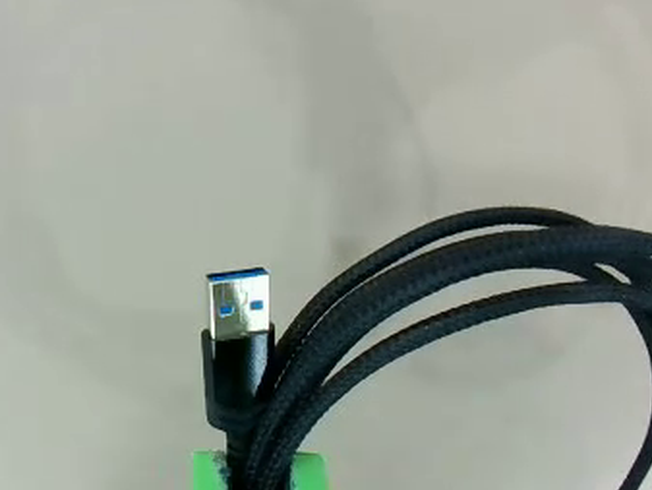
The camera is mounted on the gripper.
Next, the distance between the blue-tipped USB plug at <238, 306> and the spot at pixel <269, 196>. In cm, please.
10.0cm
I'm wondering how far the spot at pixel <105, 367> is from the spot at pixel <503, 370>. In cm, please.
15.1cm
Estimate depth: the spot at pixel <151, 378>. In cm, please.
23.7cm
